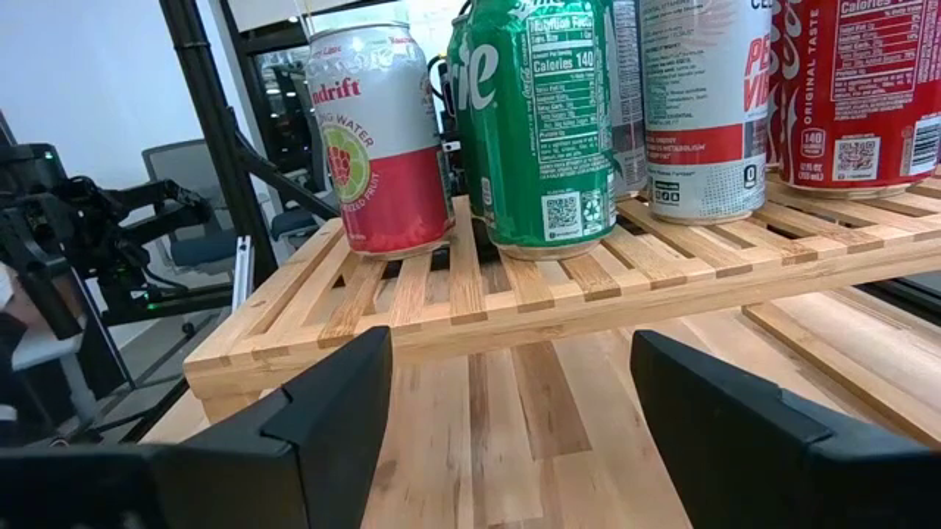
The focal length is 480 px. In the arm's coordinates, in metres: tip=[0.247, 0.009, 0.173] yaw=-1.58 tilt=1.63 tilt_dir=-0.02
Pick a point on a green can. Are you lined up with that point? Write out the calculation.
Green can: pixel (537, 72)
Where the gripper would land if it went straight down: below the picture
Offset right in the picture: about 0.024 m
Offset up in the picture: about 0.113 m
Picture right, in the arm's axes = (cos(yaw), sin(yaw)) = (cos(-1.58), sin(-1.58)) = (-0.009, -1.000)
Picture up, in the arm's axes = (-sin(yaw), cos(yaw)) = (1.000, -0.009)
Move = offset right * picture right + offset up * picture up = 0.024 * (-0.009, -1.000) + 0.113 * (1.000, -0.009) = (0.113, -0.025) m
Target = tip + move = (0.247, 0.009) + (0.113, -0.025) = (0.360, -0.016) m
Length of the move = sqrt(0.113^2 + (-0.025)^2) = 0.116 m
Lined up (within 0.02 m)? 0.116 >= 0.02, so no
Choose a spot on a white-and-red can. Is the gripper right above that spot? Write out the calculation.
White-and-red can: pixel (368, 68)
Where the gripper would land if it went straight down: below the picture
Offset right in the picture: about -0.054 m
Offset up in the picture: about 0.155 m
Picture right, in the arm's axes = (cos(yaw), sin(yaw)) = (cos(-1.58), sin(-1.58)) = (-0.009, -1.000)
Picture up, in the arm's axes = (-sin(yaw), cos(yaw)) = (1.000, -0.009)
Move = offset right * picture right + offset up * picture up = -0.054 * (-0.009, -1.000) + 0.155 * (1.000, -0.009) = (0.155, 0.053) m
Target = tip + move = (0.247, 0.009) + (0.155, 0.053) = (0.402, 0.062) m
Length of the move = sqrt(0.155^2 + 0.053^2) = 0.164 m
Lined up (within 0.02 m)? 0.164 >= 0.02, so no
